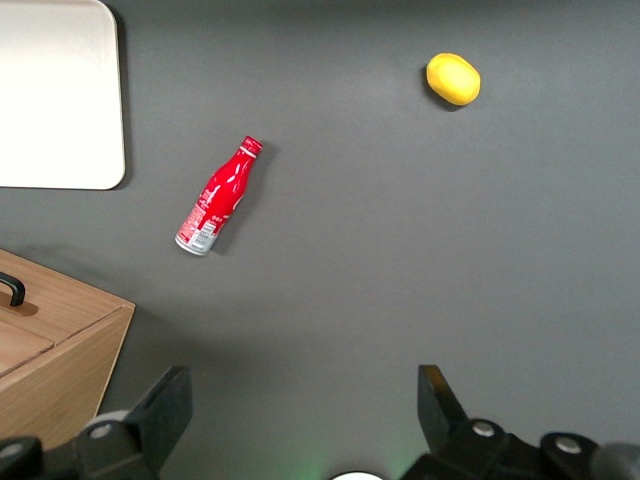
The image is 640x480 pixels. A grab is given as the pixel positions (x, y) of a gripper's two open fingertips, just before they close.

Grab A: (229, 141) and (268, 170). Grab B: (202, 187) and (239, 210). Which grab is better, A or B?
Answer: B

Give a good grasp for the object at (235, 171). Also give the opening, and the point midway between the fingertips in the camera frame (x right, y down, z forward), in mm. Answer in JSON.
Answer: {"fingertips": [[203, 182], [243, 208]], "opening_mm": 71, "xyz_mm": [-150, -67, 573]}

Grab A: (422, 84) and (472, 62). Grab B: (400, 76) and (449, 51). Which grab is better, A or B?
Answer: A

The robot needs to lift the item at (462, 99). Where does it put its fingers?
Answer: [[433, 100], [468, 60]]

